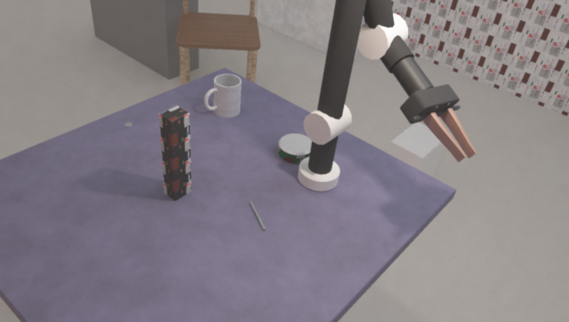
Okay, the box at pixel <176, 151> versus the mug at pixel <225, 96>: which one's closer to the camera? -> box
What distance separates the can at pixel <294, 148> from the camera, in inches? -> 45.5
Work out how far the box at pixel <176, 151> is from the can at pixel <294, 148>. [inches] -> 12.0
What's the z-distance of point <296, 115> from the camera, in inches? -> 52.5
Measure how far point <182, 79> and the mug at pixel <225, 96> are from each other. [inches] -> 60.0
